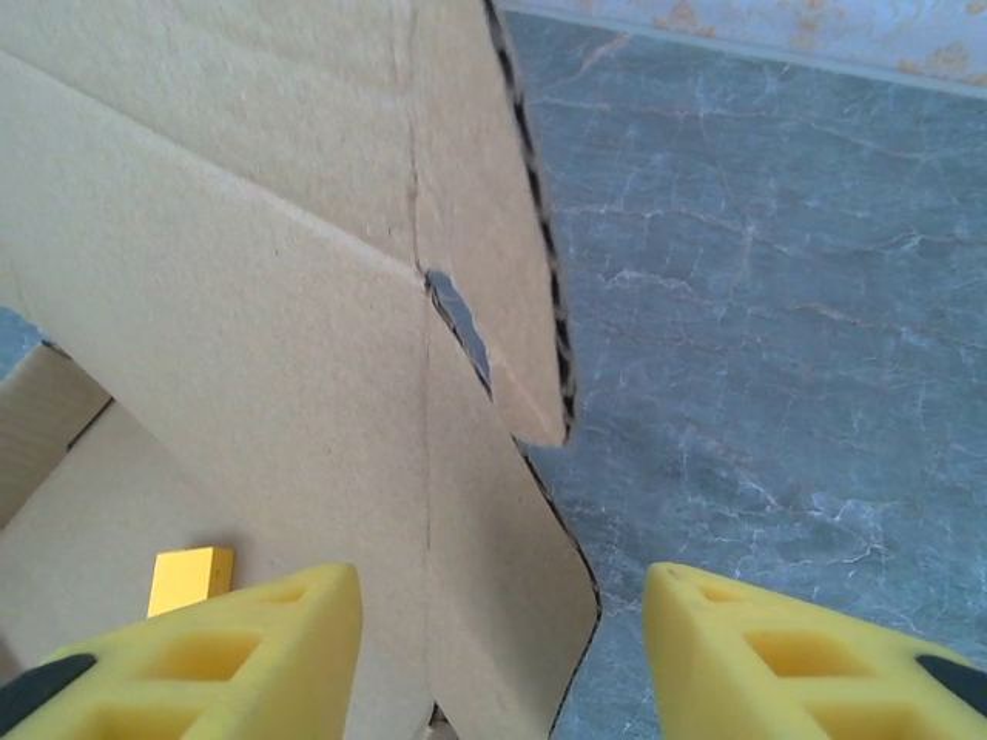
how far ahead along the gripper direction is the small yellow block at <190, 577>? about 5.3 inches
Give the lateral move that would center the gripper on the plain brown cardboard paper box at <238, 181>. left: 1.9 inches
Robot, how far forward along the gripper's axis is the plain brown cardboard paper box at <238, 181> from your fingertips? about 1.8 inches
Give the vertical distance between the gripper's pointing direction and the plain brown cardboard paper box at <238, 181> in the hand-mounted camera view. up: 2.2 inches
